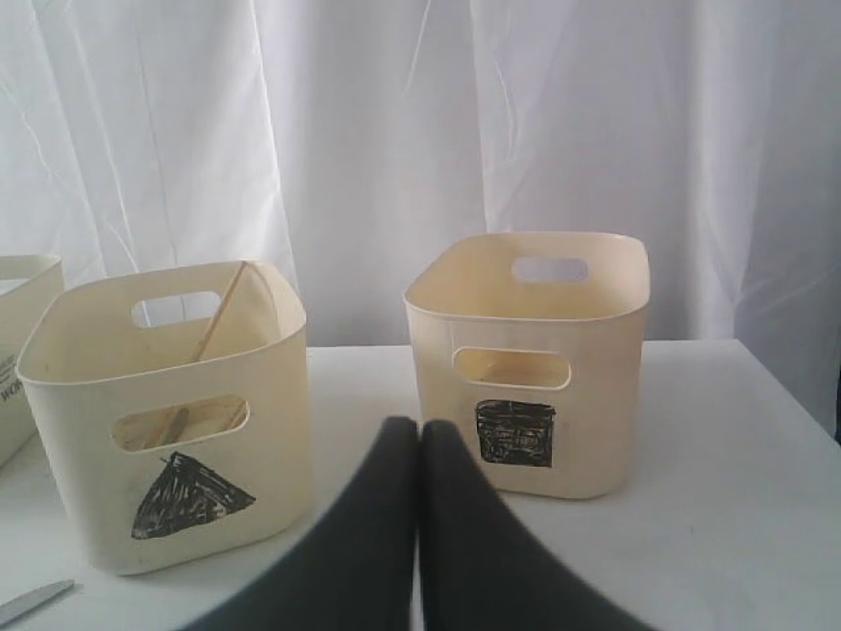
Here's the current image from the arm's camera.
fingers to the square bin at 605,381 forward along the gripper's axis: 11.1 in
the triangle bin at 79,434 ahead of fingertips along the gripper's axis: 9.3 in
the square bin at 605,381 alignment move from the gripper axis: Right by 5.0 in; down by 5.4 in
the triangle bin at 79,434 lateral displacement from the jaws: Left by 7.8 in
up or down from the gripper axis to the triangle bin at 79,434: Down
